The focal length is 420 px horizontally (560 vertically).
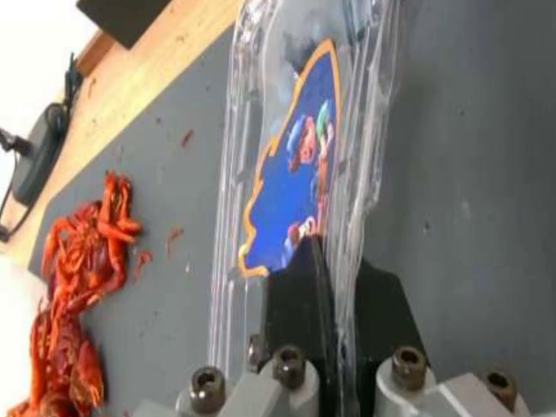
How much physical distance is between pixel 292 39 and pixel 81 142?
552 mm

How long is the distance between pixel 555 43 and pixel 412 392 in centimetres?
14.9

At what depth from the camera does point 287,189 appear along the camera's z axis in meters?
0.149

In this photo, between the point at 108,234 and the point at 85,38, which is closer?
the point at 108,234

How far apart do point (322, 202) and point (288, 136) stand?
0.029 metres

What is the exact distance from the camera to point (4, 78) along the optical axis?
2.674 ft

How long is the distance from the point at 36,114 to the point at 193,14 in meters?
0.564

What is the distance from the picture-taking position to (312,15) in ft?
0.514

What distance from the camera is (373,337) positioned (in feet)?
0.323

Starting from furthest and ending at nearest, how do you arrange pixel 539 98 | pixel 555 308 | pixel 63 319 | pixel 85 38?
pixel 85 38 → pixel 63 319 → pixel 539 98 → pixel 555 308

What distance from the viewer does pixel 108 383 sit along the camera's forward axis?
0.334m

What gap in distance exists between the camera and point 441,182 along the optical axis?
188mm

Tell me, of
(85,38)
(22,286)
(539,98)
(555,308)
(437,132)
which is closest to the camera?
(555,308)

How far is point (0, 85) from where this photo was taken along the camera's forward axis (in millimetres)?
831

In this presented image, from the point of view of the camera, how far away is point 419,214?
190mm

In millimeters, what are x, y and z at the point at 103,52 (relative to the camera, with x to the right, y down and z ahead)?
(-287, -191, 703)

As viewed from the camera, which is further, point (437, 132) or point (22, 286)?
point (22, 286)

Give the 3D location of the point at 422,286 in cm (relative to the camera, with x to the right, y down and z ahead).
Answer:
(6.3, 2.6, 17.7)

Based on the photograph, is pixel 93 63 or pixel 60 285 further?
pixel 93 63

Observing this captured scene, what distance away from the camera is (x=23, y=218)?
0.706 meters

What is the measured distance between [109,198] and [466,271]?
342 millimetres

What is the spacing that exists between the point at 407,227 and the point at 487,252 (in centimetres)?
3.8

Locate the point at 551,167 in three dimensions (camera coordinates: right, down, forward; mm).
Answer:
(105, -12, 157)
